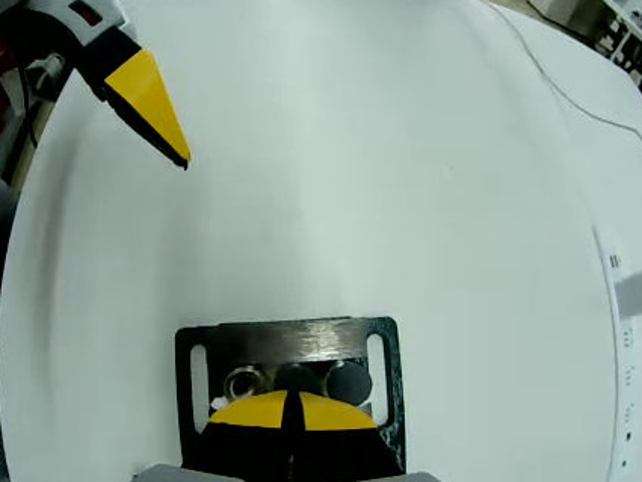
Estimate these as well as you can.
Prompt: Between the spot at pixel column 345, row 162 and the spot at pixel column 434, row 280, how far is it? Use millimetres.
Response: 107 mm

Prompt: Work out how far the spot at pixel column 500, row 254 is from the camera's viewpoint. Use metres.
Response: 0.225 m

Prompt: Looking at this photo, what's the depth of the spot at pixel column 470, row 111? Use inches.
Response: 10.9 in

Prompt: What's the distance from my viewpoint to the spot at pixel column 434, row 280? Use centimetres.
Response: 21.2 cm

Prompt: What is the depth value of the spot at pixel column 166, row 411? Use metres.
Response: 0.162 m

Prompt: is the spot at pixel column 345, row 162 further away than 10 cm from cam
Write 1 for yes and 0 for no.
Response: 1

